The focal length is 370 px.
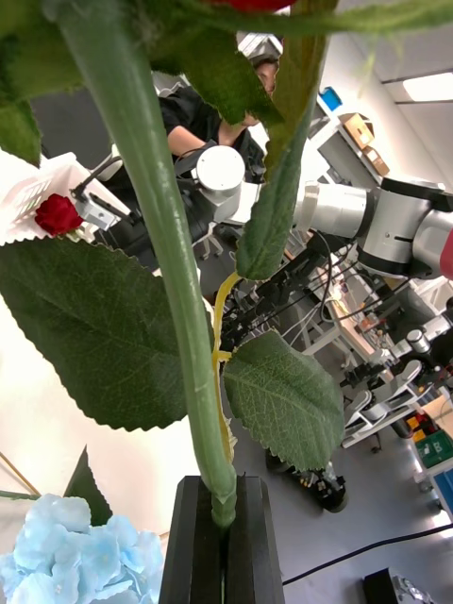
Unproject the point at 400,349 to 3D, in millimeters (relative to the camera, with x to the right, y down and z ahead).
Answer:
(1065, 287, 2228)

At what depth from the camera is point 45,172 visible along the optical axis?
24.26 inches

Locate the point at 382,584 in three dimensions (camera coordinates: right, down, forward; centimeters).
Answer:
(88.6, 158.5, 205.0)

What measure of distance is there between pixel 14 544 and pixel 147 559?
0.14m

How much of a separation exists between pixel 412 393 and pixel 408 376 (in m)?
0.10

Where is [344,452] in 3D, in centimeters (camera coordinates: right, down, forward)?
(103.6, 129.5, 316.6)

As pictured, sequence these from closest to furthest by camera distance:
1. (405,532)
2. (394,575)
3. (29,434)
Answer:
1. (29,434)
2. (394,575)
3. (405,532)

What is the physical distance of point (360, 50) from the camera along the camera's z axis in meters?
4.59

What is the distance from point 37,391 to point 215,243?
3.73 m

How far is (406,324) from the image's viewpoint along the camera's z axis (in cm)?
297.1

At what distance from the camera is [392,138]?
4.82 metres

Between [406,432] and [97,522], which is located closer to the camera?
[97,522]

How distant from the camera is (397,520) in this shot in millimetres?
3097

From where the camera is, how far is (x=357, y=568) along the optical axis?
2198mm

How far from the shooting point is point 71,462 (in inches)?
18.07

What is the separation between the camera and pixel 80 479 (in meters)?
0.37

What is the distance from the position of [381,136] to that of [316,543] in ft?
15.67

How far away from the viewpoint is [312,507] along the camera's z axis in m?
2.27

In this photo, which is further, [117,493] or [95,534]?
[117,493]

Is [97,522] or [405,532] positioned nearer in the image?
[97,522]

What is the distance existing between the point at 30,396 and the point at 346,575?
235.9cm

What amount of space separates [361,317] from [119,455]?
290.8 cm

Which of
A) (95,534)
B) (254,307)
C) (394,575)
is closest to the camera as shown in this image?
(95,534)
